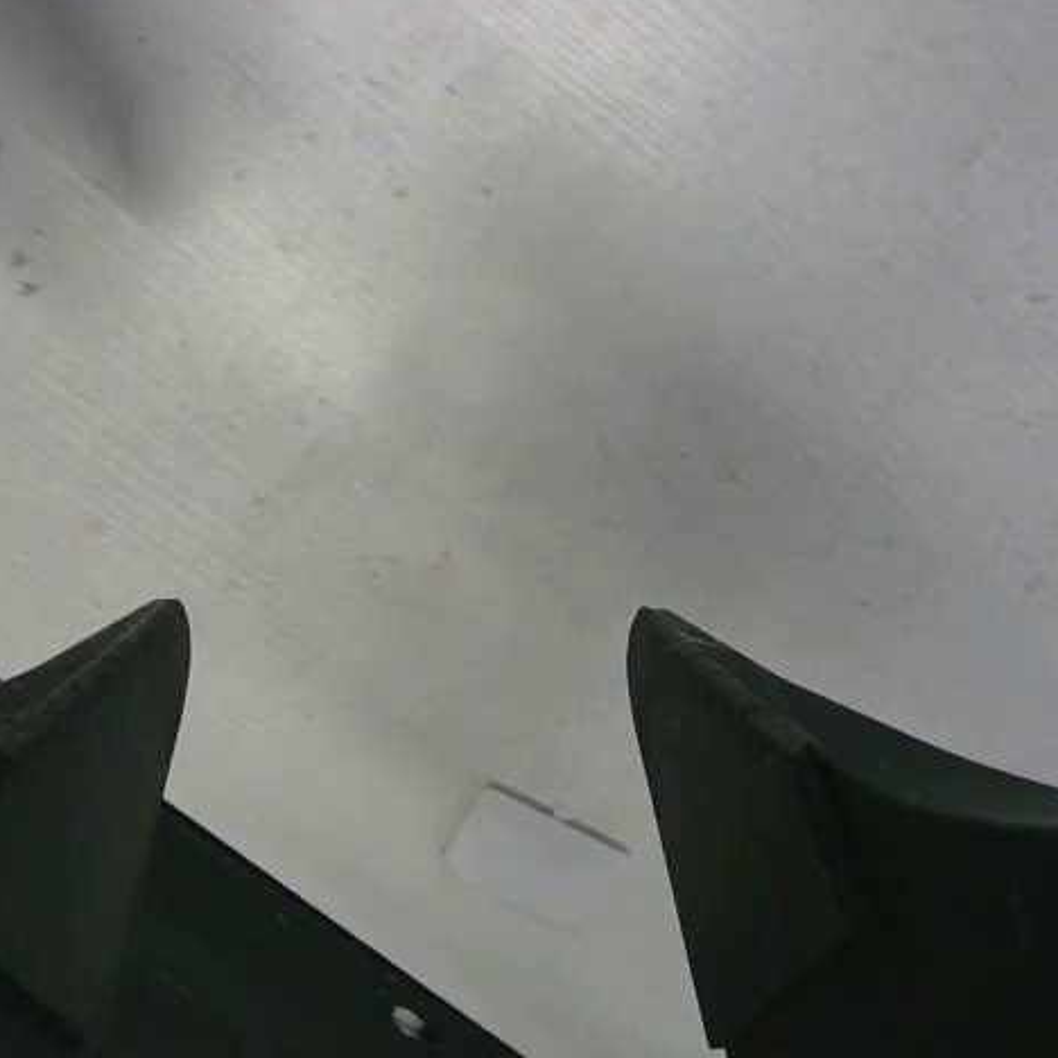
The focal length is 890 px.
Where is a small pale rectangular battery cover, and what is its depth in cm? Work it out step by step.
Location: (534, 860)
Opposite edges: (463, 824), (607, 895)
Size in the image = √((607 − 463)² + (895 − 824)²) = 161 px
Physical size ≈ 5.0 cm
Distance from the camera = focal length × physical size ÷ size in the image = 890 × 5.0 ÷ 161 = 27.6 cm
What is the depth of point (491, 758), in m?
0.26
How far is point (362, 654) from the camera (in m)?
0.26
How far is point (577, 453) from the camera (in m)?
0.23
